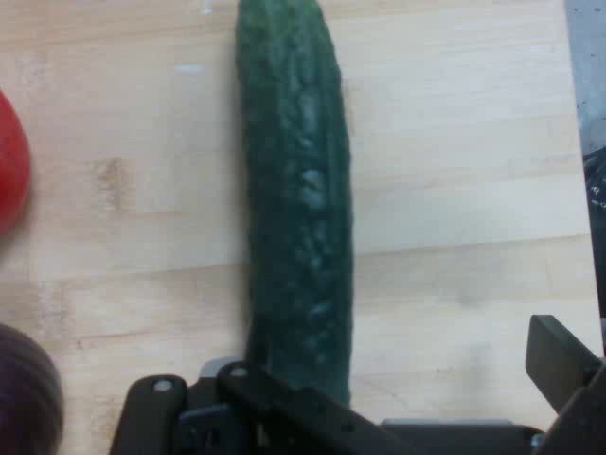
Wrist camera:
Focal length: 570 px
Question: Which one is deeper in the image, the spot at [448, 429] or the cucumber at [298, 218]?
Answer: the cucumber at [298, 218]

